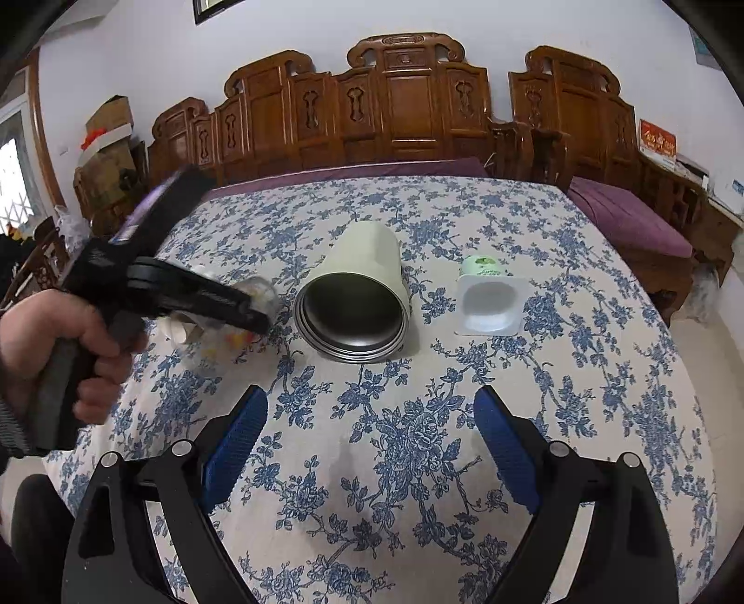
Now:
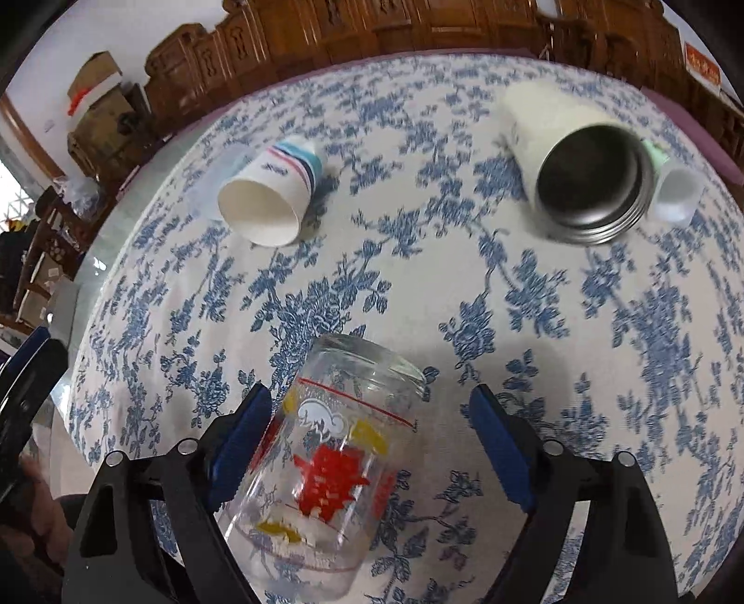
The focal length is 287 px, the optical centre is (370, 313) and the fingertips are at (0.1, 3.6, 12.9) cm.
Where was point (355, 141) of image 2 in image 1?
[251, 269]
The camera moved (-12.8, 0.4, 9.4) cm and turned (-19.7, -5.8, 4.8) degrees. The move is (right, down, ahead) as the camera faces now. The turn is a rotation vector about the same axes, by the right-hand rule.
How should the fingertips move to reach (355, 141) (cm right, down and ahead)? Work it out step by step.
Same point in image 1: (251, 269)
Lens distortion: too large to triangulate
Depth by eye ≈ 26.5 cm
Right of the camera ≈ -1.6 cm
Down from the camera ≈ -18.2 cm
Offset = (right, down, depth) - fingertips = (-1.6, -18.2, 26.5) - (0.1, 3.6, 12.9) = (-1.7, -21.8, 13.6) cm
Between the fingers? no
